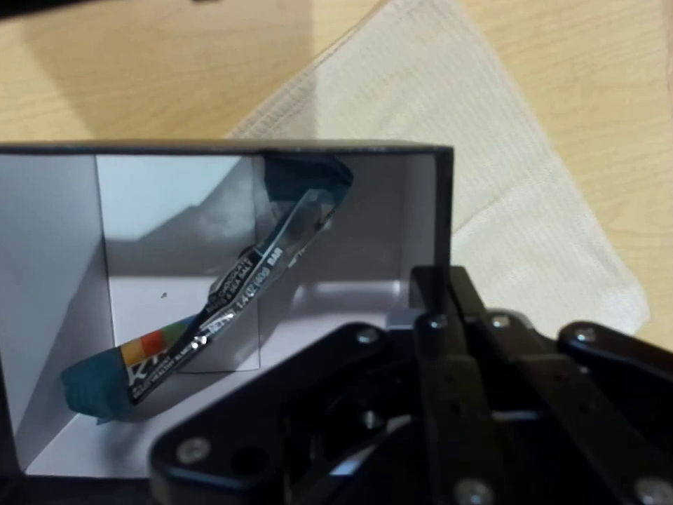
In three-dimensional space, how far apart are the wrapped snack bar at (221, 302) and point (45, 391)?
Just about 7.3 cm.
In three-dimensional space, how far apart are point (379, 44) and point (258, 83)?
Just about 9.8 cm.
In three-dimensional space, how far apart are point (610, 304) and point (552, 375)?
Just about 41.7 cm.
